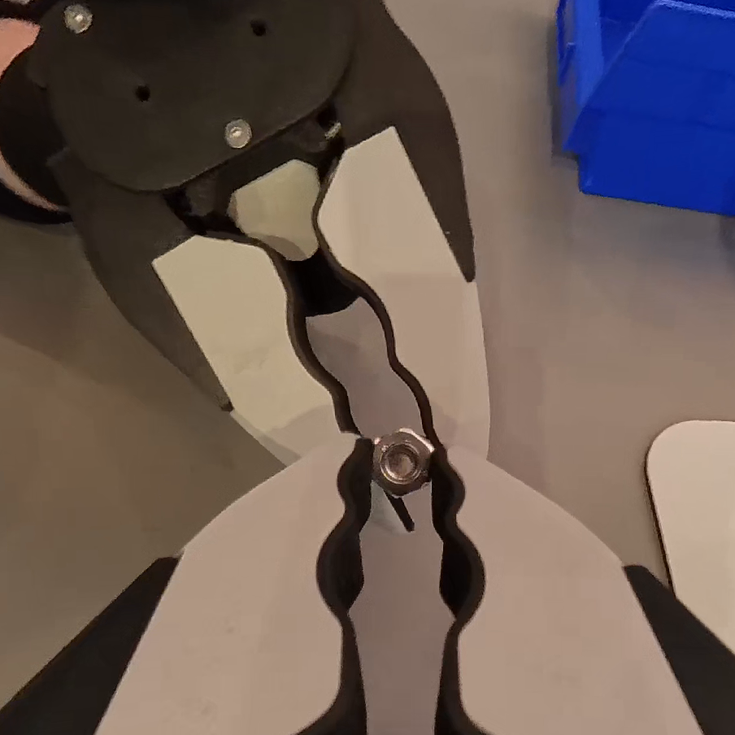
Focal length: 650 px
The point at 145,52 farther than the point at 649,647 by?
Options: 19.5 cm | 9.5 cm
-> 9.5 cm
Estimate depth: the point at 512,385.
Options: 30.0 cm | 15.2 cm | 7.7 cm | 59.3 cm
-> 30.0 cm
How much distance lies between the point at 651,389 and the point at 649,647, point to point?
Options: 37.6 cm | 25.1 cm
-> 25.1 cm
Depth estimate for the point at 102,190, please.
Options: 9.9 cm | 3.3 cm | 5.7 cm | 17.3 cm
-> 17.3 cm
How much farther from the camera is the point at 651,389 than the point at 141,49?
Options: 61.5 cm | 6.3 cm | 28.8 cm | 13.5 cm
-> 13.5 cm
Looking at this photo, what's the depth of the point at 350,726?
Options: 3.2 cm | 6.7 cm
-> 6.7 cm
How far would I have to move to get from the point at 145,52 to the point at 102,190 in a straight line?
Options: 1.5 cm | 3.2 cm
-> 3.2 cm
